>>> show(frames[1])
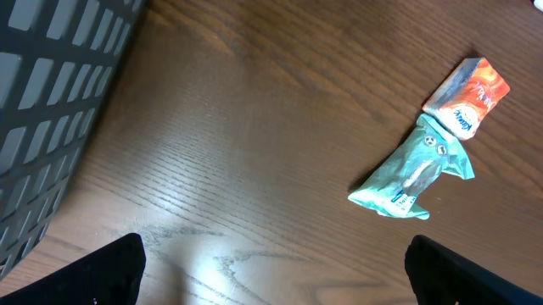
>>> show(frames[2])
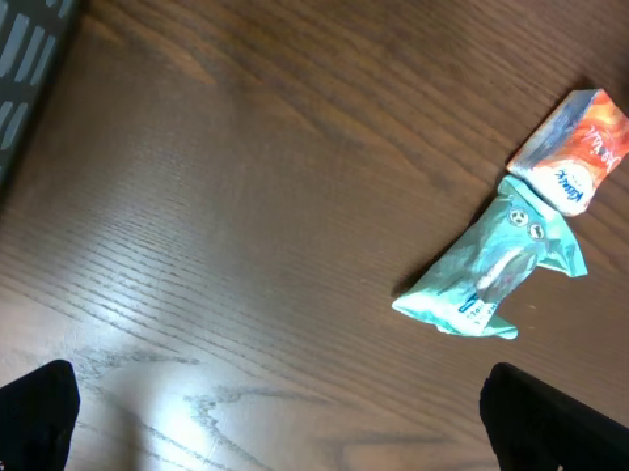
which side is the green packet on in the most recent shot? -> Right.
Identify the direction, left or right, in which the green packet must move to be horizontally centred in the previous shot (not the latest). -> Left.
